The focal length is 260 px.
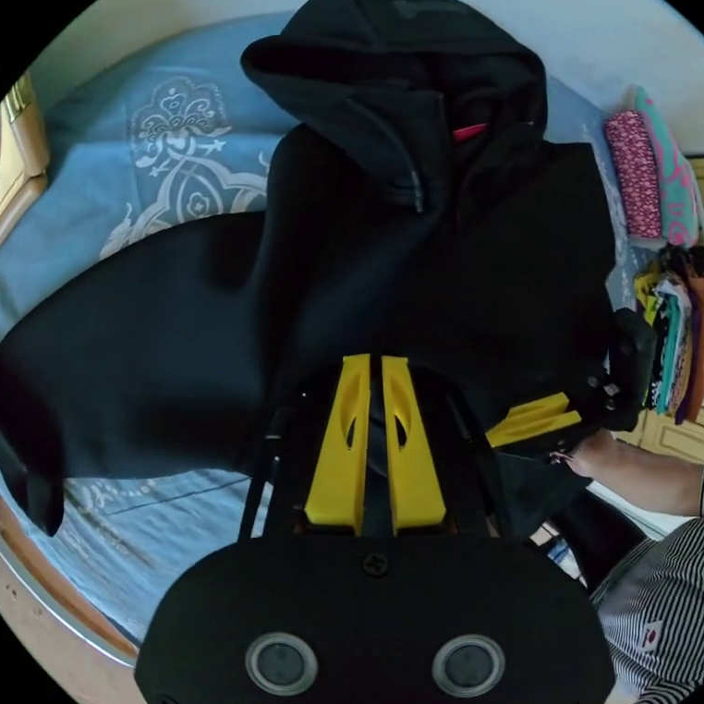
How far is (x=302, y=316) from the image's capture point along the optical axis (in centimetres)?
21.5

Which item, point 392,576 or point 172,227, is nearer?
point 392,576

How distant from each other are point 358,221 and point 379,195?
0.034 metres

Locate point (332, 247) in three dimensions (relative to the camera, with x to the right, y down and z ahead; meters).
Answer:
(-0.018, -0.090, 0.214)

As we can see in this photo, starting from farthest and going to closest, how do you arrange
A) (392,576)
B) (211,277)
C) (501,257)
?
(501,257) > (211,277) > (392,576)

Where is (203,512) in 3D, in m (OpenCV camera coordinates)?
(-0.167, 0.170, 0.226)

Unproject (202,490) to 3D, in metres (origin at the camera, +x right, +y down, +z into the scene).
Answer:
(-0.159, 0.140, 0.225)

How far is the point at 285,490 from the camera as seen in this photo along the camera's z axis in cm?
6.7

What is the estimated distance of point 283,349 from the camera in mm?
214

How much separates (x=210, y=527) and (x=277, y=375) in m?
0.201

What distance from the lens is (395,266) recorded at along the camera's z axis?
0.220 meters

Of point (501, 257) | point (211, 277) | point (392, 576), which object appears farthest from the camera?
point (501, 257)

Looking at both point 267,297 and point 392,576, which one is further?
point 267,297

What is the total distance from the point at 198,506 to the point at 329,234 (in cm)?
30.3

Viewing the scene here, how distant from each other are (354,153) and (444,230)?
0.379 ft

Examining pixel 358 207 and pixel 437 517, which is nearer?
pixel 437 517

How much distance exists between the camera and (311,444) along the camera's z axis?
8.0 centimetres

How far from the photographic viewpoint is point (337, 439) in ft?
0.268

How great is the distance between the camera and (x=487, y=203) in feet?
0.798

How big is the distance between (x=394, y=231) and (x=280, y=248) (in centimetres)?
9.8

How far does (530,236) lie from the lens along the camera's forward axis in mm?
267

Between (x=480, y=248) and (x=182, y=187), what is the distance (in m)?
0.310

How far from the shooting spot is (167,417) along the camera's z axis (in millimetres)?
188
